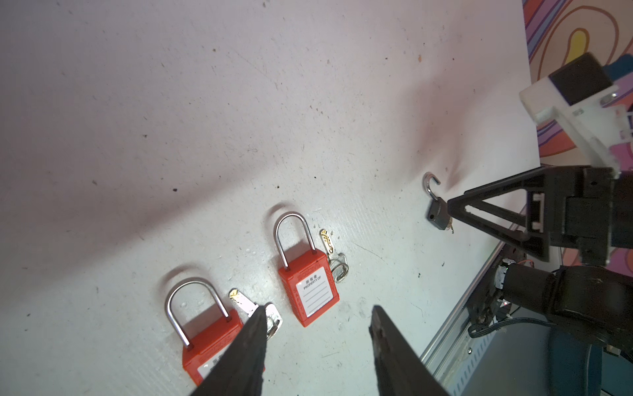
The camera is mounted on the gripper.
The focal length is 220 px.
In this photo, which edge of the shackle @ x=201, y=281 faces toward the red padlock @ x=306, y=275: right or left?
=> right
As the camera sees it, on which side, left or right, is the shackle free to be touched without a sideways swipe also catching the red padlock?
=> left
